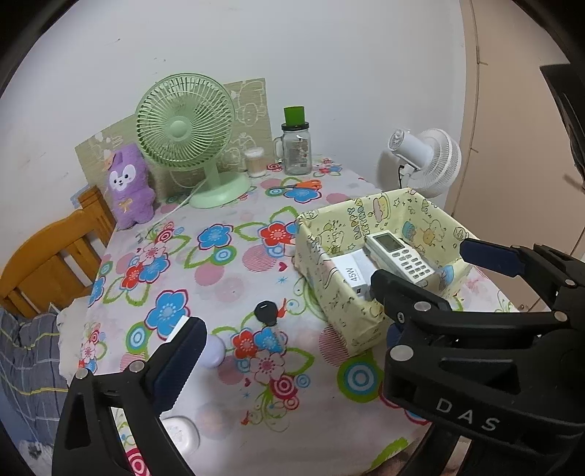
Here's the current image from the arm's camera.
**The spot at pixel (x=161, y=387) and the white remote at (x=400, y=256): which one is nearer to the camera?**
spot at pixel (x=161, y=387)

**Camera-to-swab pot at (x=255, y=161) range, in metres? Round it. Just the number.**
0.58

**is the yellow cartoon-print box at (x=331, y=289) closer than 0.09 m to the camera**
No.

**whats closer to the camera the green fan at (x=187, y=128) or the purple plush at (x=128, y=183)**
green fan

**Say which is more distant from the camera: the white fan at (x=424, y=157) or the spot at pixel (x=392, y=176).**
spot at pixel (x=392, y=176)

